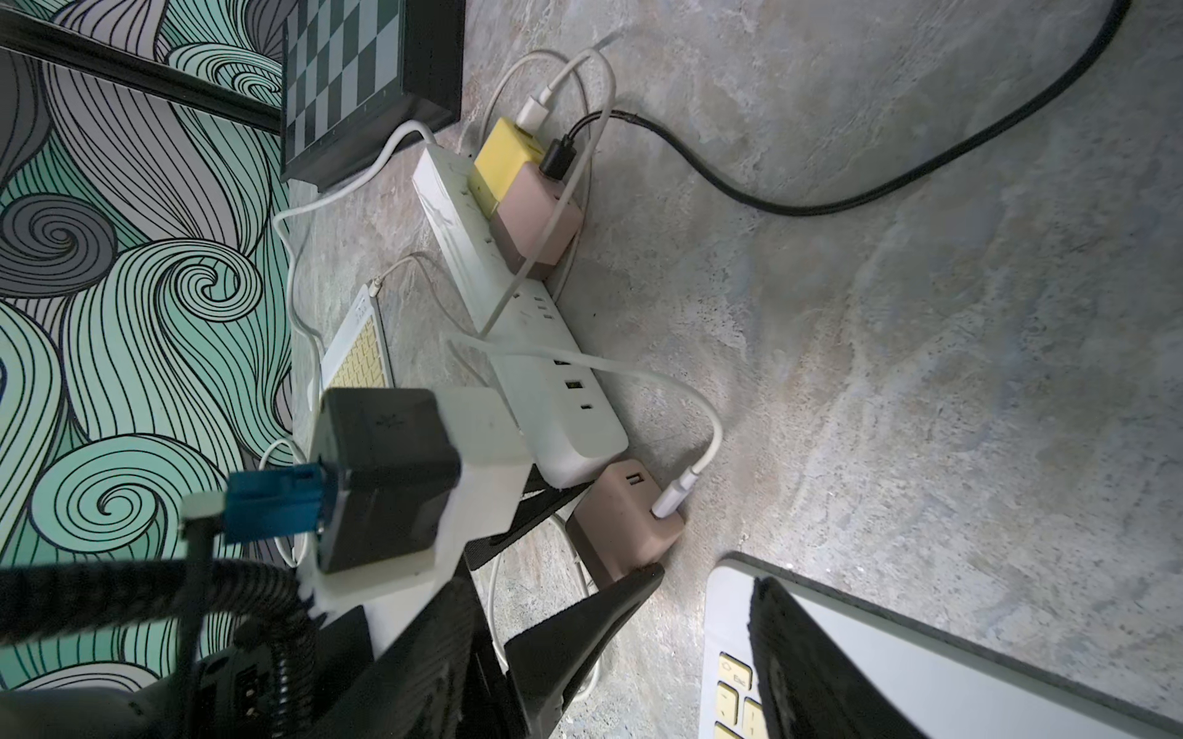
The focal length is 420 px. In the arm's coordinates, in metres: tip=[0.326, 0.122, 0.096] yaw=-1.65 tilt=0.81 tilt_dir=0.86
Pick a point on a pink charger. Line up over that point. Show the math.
Pink charger: pixel (625, 517)
Where the gripper would land: (760, 495)
Offset right in the image ≈ -0.052 m
Offset up in the image ≈ -0.015 m
Image right, in the arm's axes = (cos(yaw), sin(yaw)) = (cos(-1.65), sin(-1.65)) = (-0.079, -0.997)
Image up, in the arm's axes = (-sin(yaw), cos(yaw)) = (0.997, -0.079)
Move = offset right * image right + offset up * image up = -0.052 * (-0.079, -0.997) + (-0.015) * (0.997, -0.079) = (-0.011, 0.053) m
New position = tip + move = (0.326, 0.122) + (-0.011, 0.053) = (0.315, 0.175) m
Length of the move = sqrt((-0.011)^2 + 0.053^2) = 0.054 m
Lined up before moving (within 0.02 m)? 0.054 >= 0.02, so no
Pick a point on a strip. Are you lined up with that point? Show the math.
Strip: pixel (487, 255)
Where the gripper would land: (760, 495)
Offset right in the image ≈ -0.141 m
Offset up in the image ≈ 0.105 m
Image right, in the arm's axes = (cos(yaw), sin(yaw)) = (cos(-1.65), sin(-1.65)) = (-0.079, -0.997)
Image up, in the arm's axes = (-sin(yaw), cos(yaw)) = (0.997, -0.079)
Move = offset right * image right + offset up * image up = -0.141 * (-0.079, -0.997) + 0.105 * (0.997, -0.079) = (0.116, 0.132) m
New position = tip + move = (0.326, 0.122) + (0.116, 0.132) = (0.442, 0.254) m
Length of the move = sqrt(0.116^2 + 0.132^2) = 0.176 m
Lined up (within 0.02 m)? 0.176 >= 0.02, so no
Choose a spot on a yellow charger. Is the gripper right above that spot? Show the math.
Yellow charger: pixel (506, 166)
Where the gripper would land: (760, 495)
Offset right in the image ≈ -0.138 m
Offset up in the image ≈ 0.154 m
Image right, in the arm's axes = (cos(yaw), sin(yaw)) = (cos(-1.65), sin(-1.65)) = (-0.079, -0.997)
Image up, in the arm's axes = (-sin(yaw), cos(yaw)) = (0.997, -0.079)
Move = offset right * image right + offset up * image up = -0.138 * (-0.079, -0.997) + 0.154 * (0.997, -0.079) = (0.164, 0.125) m
New position = tip + move = (0.326, 0.122) + (0.164, 0.125) = (0.490, 0.247) m
Length of the move = sqrt(0.164^2 + 0.125^2) = 0.206 m
Lined up (within 0.02 m)? 0.206 >= 0.02, so no
